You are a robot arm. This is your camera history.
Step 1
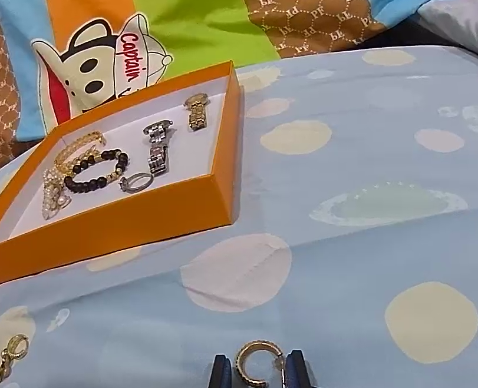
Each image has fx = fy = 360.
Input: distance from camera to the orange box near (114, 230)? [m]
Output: approximately 0.190 m
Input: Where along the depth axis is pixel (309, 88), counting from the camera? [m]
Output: approximately 0.304 m
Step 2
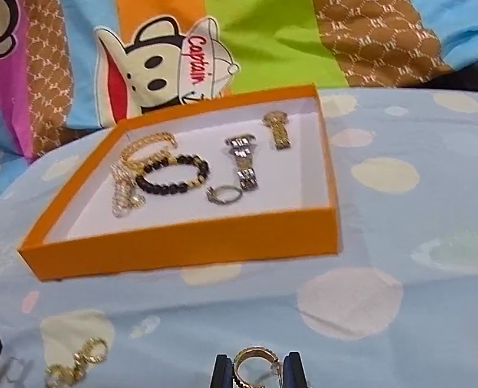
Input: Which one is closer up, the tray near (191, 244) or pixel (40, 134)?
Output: the tray near (191, 244)
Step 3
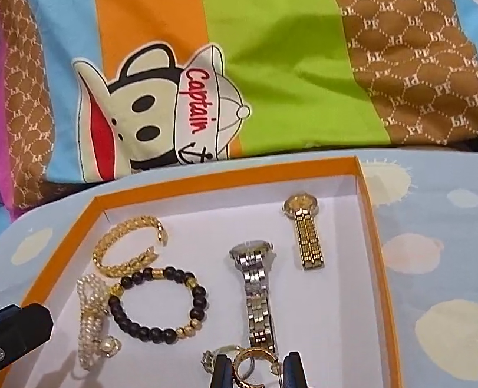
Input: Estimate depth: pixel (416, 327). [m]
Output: approximately 0.149 m
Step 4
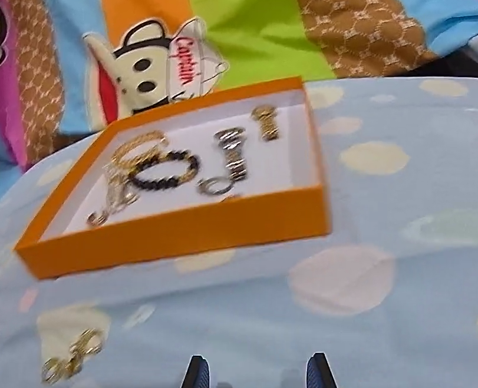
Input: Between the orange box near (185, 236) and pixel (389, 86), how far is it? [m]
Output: approximately 0.280 m
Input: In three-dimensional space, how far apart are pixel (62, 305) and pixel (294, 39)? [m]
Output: approximately 0.443 m
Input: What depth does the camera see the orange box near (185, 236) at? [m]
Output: approximately 0.200 m
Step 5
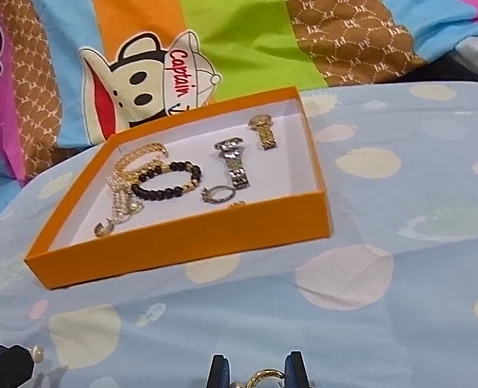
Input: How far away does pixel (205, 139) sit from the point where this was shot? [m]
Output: approximately 0.379 m
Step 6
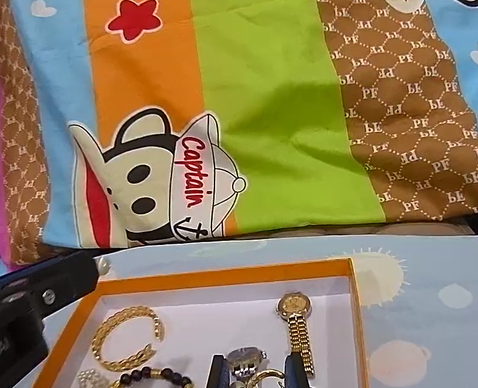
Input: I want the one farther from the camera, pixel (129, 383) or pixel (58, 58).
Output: pixel (58, 58)
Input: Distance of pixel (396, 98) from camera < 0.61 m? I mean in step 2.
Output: yes
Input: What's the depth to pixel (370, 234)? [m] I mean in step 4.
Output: approximately 0.184 m
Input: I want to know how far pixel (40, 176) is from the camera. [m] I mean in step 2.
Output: approximately 0.418 m
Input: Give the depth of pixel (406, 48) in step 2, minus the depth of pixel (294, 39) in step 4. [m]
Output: -0.081 m
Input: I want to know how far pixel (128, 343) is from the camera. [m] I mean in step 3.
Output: approximately 0.187 m
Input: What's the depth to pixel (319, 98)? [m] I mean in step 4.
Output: approximately 0.363 m
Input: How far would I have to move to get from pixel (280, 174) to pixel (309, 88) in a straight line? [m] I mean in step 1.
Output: approximately 0.129 m
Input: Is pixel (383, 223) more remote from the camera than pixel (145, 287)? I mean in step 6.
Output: yes
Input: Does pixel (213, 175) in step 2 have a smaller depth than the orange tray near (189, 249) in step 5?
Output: no
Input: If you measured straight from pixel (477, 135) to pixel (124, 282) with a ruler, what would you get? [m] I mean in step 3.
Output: approximately 0.348 m
